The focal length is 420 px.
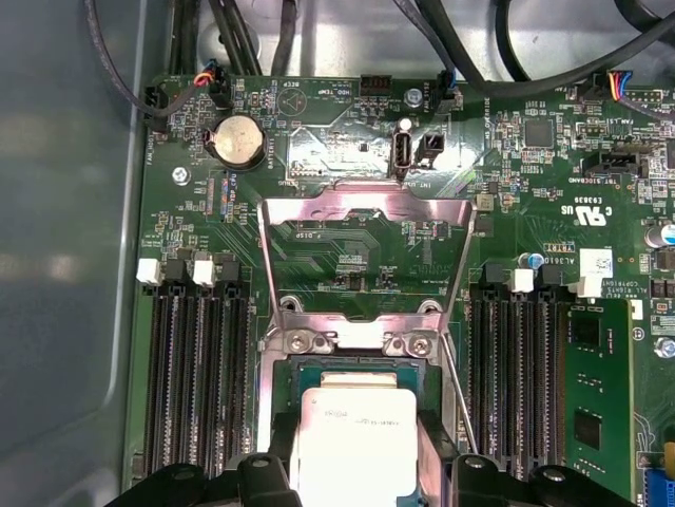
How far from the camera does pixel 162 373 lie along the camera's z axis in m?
0.16

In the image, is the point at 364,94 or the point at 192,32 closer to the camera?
the point at 364,94

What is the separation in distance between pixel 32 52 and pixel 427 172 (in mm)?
135

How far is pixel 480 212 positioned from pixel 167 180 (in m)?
0.13

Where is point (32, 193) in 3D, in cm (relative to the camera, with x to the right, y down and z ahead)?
(-8.4, -1.8, 11.5)

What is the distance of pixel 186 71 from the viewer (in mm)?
191

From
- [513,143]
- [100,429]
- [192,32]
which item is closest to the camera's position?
[100,429]

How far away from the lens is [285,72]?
0.19 metres

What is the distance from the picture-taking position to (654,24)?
162 mm

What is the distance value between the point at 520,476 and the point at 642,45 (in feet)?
0.56

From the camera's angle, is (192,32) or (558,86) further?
(192,32)

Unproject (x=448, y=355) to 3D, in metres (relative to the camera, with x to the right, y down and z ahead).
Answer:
(0.043, 0.037, 0.160)

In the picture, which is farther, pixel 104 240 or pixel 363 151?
pixel 363 151

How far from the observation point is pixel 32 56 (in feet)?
0.37

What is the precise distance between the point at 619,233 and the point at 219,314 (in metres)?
0.16

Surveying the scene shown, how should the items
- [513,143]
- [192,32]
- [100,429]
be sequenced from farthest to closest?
[192,32]
[513,143]
[100,429]

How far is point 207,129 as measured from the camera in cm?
16.8

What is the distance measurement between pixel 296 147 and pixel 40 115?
8.7cm

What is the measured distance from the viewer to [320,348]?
6.31 inches

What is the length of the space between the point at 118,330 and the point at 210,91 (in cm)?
9.9

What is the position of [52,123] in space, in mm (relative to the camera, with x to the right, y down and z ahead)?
(-83, -40, 122)

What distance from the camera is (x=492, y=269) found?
0.15 m

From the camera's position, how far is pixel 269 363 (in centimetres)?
16.2
